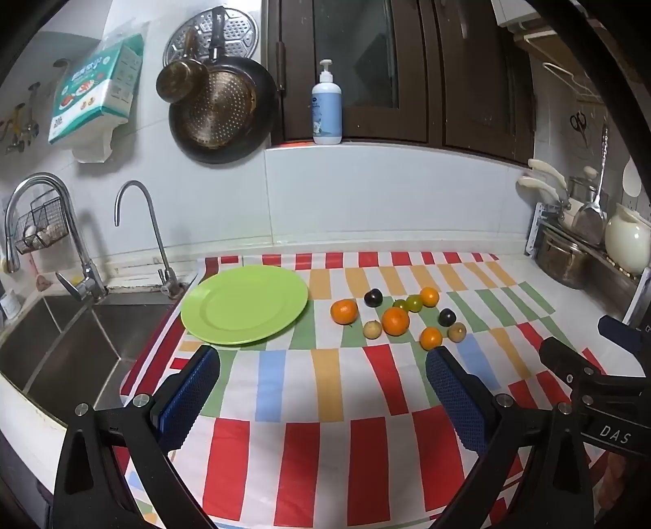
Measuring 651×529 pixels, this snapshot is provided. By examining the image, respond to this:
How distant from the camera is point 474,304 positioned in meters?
0.392

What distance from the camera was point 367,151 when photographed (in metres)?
0.451

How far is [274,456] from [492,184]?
68.7 cm

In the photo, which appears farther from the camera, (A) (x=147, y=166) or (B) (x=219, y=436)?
(A) (x=147, y=166)

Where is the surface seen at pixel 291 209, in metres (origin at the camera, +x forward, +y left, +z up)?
(0.505, 0.063, 0.139)

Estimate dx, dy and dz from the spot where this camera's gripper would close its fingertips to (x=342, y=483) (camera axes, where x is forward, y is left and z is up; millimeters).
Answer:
(39, -19, -154)

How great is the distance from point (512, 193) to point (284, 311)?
637 mm

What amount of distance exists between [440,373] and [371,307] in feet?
1.030

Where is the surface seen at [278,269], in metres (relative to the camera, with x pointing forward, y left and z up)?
(0.483, 0.086, 0.014)

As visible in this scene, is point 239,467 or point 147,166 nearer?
point 239,467

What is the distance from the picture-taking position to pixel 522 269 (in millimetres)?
491

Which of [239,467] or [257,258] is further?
[257,258]

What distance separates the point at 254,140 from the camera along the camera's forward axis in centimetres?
40.4

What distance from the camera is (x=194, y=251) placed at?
52.5cm

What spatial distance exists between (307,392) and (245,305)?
0.200 m

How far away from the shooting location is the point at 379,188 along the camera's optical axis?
49.0cm

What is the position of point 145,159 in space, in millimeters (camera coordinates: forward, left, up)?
(407, 395, 260)

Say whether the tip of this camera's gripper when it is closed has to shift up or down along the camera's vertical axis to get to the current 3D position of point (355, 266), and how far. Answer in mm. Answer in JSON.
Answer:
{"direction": "up", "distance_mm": 55}

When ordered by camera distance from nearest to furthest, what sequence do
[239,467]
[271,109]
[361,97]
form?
[239,467]
[271,109]
[361,97]

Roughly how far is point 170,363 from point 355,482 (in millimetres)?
284

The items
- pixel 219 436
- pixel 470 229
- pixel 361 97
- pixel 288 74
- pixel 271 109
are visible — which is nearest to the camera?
pixel 219 436

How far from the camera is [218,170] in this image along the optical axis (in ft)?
1.467

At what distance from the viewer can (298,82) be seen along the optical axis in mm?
420

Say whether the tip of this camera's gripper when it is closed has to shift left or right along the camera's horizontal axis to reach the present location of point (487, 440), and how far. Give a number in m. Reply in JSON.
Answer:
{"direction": "right", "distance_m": 0.049}

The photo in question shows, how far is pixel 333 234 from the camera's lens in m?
0.538

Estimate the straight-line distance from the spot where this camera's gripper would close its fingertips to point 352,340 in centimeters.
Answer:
22.0

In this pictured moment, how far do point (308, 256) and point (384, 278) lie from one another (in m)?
0.167
